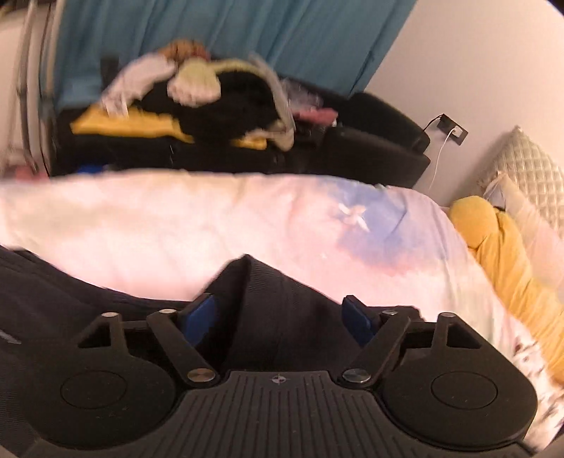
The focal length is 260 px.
Point (x=166, y=181) has a depth from the camera of 12.3 inches.
Point (x=433, y=183) lies at a distance from point (x=166, y=181) of about 49.7 inches.
A straight line from point (x=309, y=270) to point (x=196, y=91) would be 26.2 inches long.
